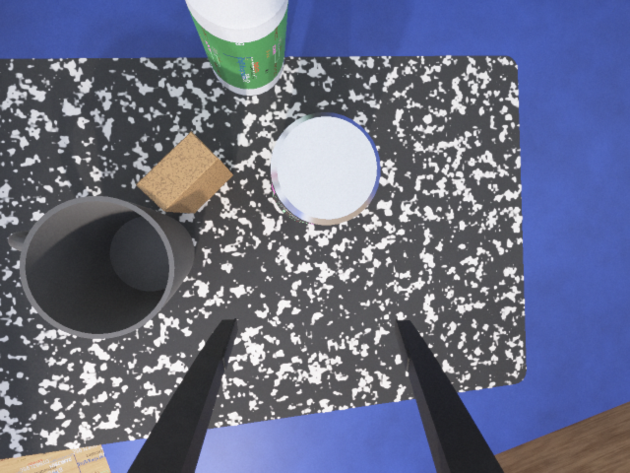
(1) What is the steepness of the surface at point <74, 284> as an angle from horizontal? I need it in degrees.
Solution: 85
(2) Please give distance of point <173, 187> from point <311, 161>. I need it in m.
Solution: 0.10
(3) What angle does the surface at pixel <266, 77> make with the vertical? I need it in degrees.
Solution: 0
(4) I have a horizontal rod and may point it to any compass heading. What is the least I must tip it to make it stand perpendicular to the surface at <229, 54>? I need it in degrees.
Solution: 0
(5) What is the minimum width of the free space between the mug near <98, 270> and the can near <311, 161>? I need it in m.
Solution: 0.08
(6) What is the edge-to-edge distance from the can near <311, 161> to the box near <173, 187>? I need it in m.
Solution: 0.04
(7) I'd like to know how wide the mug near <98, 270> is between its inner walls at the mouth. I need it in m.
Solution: 0.09
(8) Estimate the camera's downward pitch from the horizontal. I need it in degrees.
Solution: 82
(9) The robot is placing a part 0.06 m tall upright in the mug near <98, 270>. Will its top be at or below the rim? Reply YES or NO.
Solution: YES
